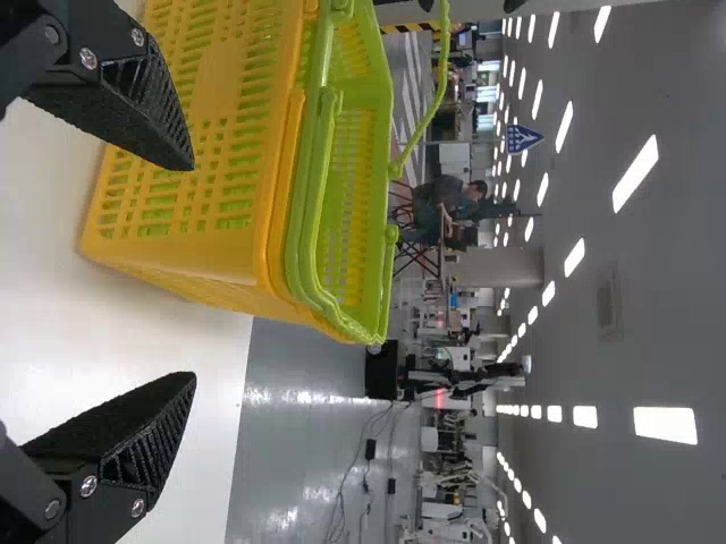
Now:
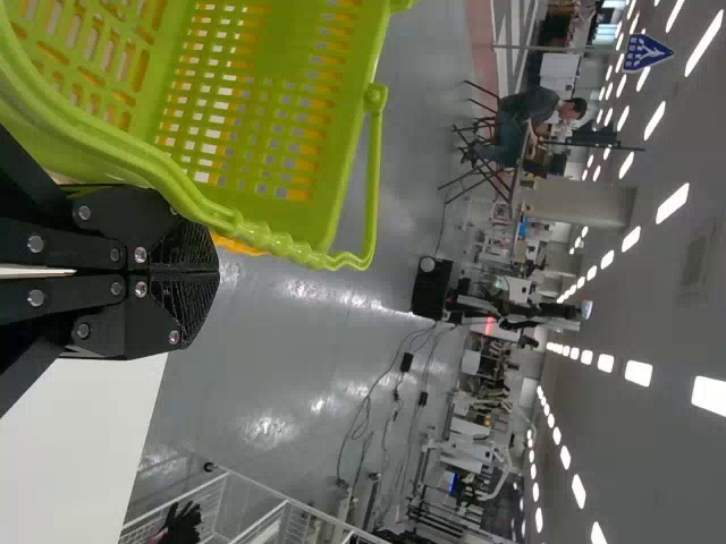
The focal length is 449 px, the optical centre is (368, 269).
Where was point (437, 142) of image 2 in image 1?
hidden
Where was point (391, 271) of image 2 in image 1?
[343, 359]
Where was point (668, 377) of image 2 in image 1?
[611, 415]
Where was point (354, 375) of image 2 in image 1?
[322, 475]
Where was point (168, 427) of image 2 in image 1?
out of view
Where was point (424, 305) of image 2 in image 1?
[377, 387]
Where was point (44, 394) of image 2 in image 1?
[171, 489]
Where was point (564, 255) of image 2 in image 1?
[493, 318]
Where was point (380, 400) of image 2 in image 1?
[351, 495]
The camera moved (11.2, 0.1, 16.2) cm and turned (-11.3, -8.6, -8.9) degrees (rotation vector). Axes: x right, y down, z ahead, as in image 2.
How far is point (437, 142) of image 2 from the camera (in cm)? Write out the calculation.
Same point in image 1: hidden, so can't triangulate
Depth by eye: about 409.9 cm
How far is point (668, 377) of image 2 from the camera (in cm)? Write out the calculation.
Same point in image 1: (611, 415)
Lens distortion: small
Corrected for the turn = (611, 415) rotated by (11.3, 8.6, 8.9) degrees = (669, 373)
Parallax in y = 373 - 377 = -4 px, too small to triangulate
Depth by eye: about 478.2 cm
